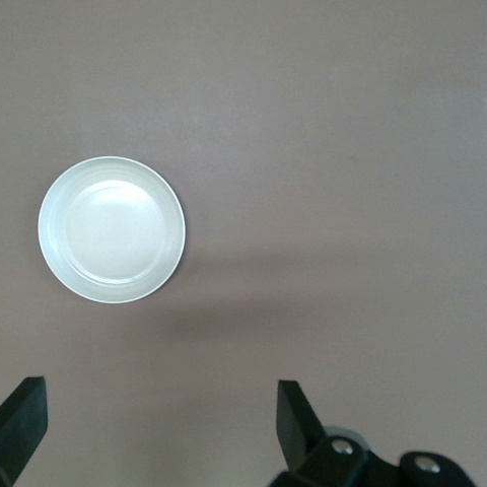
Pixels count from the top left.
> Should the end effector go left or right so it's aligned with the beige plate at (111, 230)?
Left.
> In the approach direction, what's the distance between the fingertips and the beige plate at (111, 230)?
Approximately 0.392 m.
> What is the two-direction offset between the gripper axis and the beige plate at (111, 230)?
Left 0.097 m, up 0.035 m.
